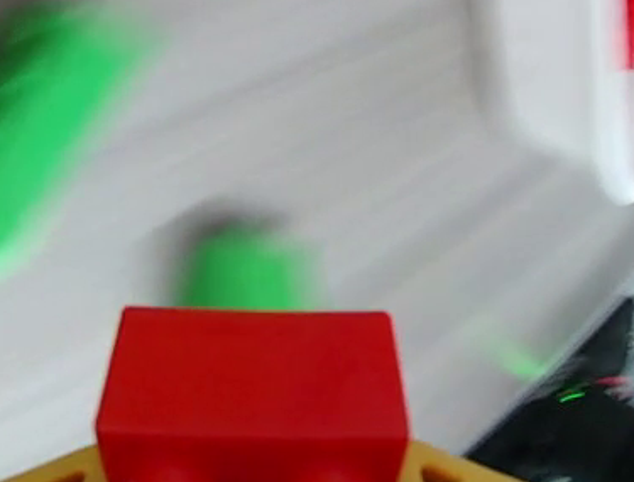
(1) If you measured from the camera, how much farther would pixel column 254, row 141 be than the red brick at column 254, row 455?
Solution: Behind the red brick at column 254, row 455, at a greater camera distance, sits pixel column 254, row 141, by 0.146 m.
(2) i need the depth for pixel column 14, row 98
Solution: The estimated depth of pixel column 14, row 98 from the camera is 0.130 m.
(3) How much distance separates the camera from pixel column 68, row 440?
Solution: From the viewpoint of this photo, pixel column 68, row 440 is 0.204 m away.
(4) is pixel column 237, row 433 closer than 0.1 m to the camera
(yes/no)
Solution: yes
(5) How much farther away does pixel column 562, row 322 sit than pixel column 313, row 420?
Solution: Measured from the camera, pixel column 562, row 322 sits behind pixel column 313, row 420 by 0.331 m.
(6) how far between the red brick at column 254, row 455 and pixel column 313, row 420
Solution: Between the red brick at column 254, row 455 and pixel column 313, row 420, the distance is 0.007 m.
